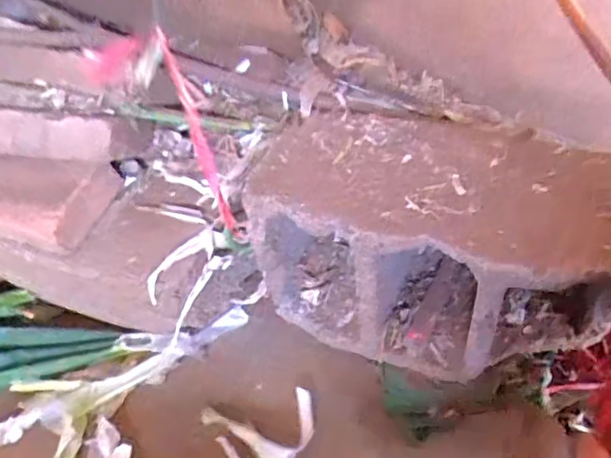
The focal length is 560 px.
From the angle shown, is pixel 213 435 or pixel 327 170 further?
pixel 213 435

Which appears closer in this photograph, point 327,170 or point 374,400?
point 327,170

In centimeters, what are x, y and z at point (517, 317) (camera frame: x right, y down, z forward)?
(24.8, 10.4, 64.2)

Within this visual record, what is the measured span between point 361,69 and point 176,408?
47.8 centimetres

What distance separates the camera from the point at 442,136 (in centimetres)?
57.7

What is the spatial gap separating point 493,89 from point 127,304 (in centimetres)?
53.5

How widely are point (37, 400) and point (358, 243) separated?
47.3 cm

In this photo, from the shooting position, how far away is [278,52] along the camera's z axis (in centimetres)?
72.6

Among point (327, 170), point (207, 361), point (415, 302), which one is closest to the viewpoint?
point (327, 170)

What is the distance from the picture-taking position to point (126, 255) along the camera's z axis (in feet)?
2.108

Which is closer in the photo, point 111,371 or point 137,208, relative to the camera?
point 137,208

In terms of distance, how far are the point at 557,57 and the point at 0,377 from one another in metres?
0.798

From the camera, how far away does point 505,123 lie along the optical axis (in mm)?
703

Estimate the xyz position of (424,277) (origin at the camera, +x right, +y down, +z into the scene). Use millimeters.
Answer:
(146, 59, 682)

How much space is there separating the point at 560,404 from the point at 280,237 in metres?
0.446

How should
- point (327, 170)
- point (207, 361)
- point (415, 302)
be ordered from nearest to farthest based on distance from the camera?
point (327, 170) < point (415, 302) < point (207, 361)

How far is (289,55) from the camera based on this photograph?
0.725m

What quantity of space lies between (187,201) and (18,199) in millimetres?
199

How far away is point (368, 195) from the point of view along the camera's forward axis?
1.744ft

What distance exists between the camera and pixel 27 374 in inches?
29.52

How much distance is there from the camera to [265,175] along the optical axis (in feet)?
1.865

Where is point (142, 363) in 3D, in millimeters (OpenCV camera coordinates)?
(-204, 169, 720)

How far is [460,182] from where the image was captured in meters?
0.526
